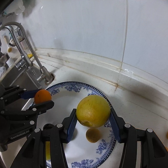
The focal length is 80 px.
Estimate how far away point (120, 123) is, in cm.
7.7
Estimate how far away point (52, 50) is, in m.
0.265
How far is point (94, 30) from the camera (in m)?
0.131
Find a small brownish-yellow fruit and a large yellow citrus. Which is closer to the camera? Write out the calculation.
Small brownish-yellow fruit: at (93, 135), depth ≈ 11.6 cm
Large yellow citrus: at (93, 111), depth ≈ 8.8 cm
Depths: 8.8 < 11.6
Closer: large yellow citrus
